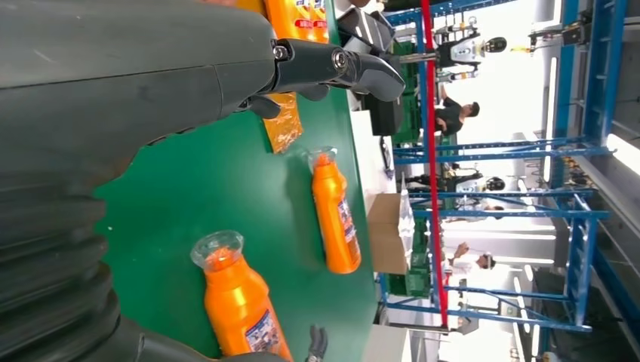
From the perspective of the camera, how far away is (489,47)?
347.7 cm
